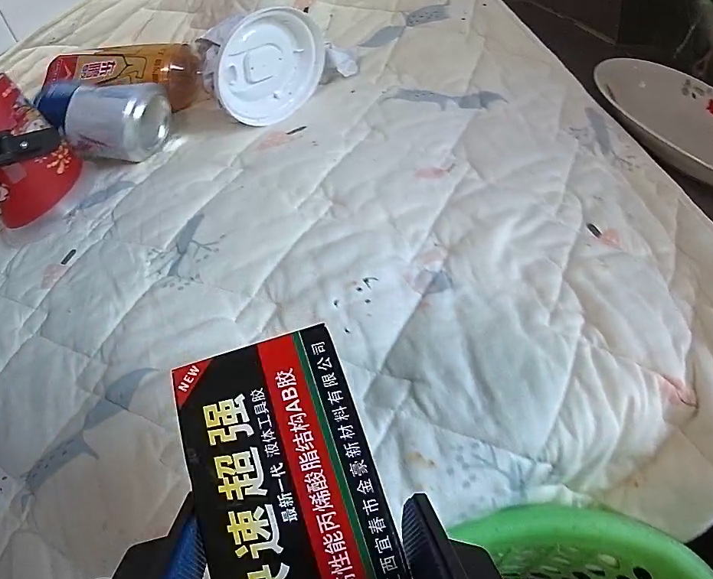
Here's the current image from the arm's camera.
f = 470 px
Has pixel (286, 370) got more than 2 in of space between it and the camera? Yes
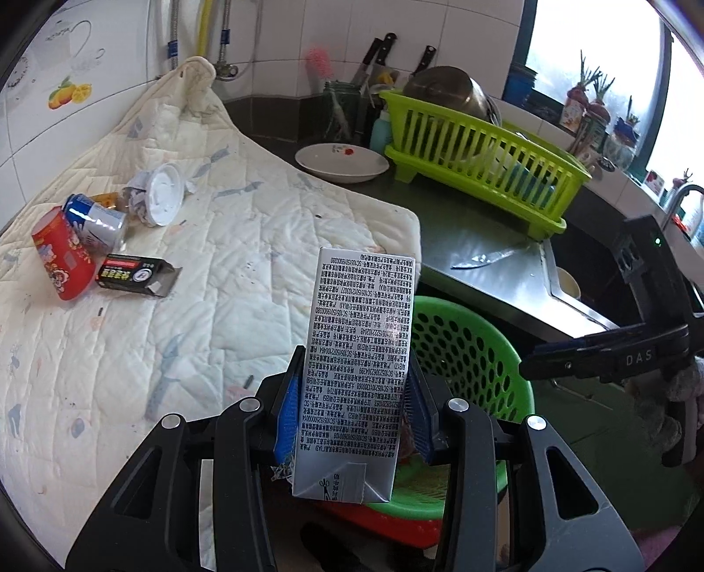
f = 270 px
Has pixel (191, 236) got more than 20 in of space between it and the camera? No
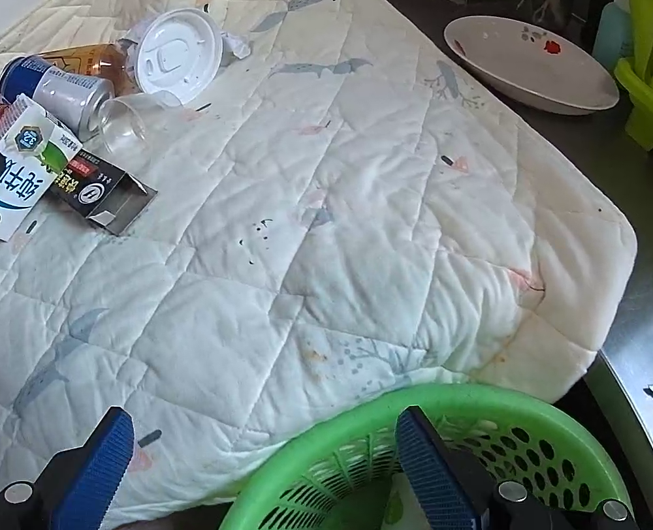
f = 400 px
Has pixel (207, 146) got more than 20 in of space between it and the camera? No
